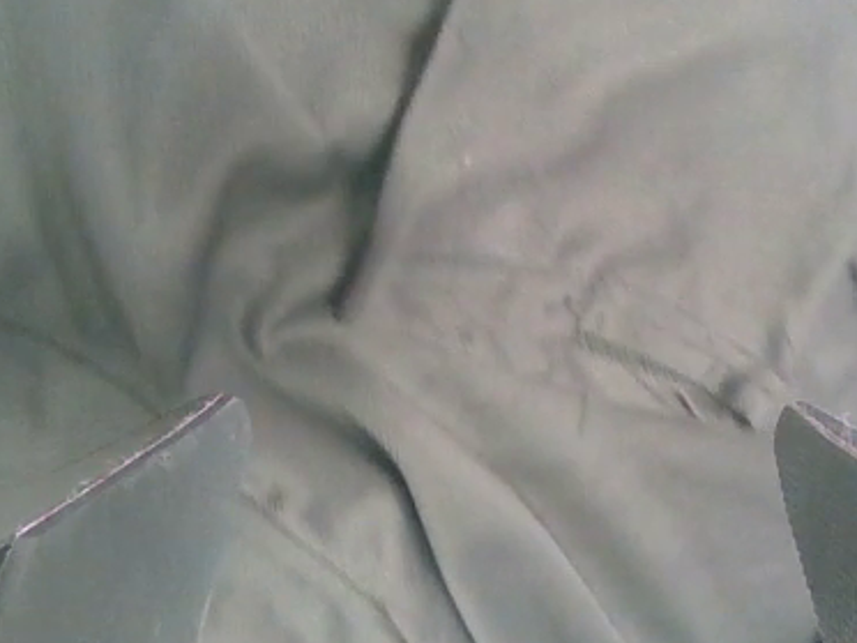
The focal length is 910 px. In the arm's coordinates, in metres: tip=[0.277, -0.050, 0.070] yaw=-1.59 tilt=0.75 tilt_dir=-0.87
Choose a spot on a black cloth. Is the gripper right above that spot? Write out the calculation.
Black cloth: at (521, 116)
Going straight down, the gripper lands at: (353, 304)
Offset right in the picture ≈ 0.041 m
Offset up in the picture ≈ 0.035 m
Picture right, in the arm's axes = (cos(yaw), sin(yaw)) = (cos(-1.59), sin(-1.59)) = (-0.019, -1.000)
Picture up, in the arm's axes = (-sin(yaw), cos(yaw)) = (1.000, -0.019)
Move = offset right · picture right + offset up · picture up = 0.041 · (-0.019, -1.000) + 0.035 · (1.000, -0.019) = (0.034, -0.042) m
Goal = tip + move = (0.277, -0.050) + (0.034, -0.042) = (0.311, -0.092) m
Length of the move = √(0.034² + (-0.042)²) = 0.054 m
Lined up (within 0.02 m)? 0.054 ≥ 0.02, so no
